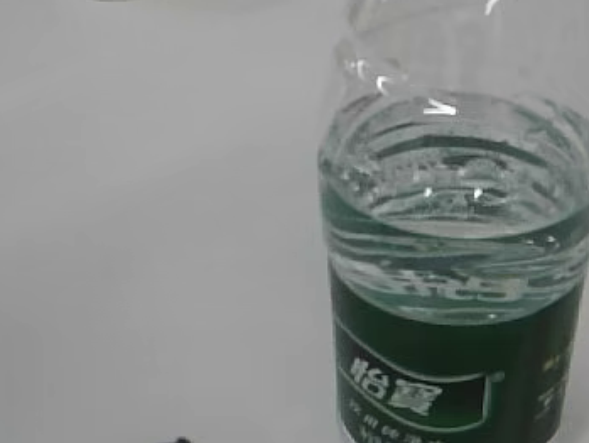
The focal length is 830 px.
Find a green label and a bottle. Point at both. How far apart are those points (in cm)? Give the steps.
Green label: at (453, 404), depth ~ 18.1 cm
Bottle: at (464, 168), depth ~ 15.0 cm
Gap in the image plane ~ 4.7 cm
Depth gap = 18.1 - 15.0 = 3.1 cm
Straight-line distance = sqrt(gap in the image plane**2 + depth gap**2) = sqrt(4.7**2 + 3.1**2) = 5.6 cm
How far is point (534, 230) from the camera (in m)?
0.155
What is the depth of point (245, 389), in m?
0.257
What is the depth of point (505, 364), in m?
0.174
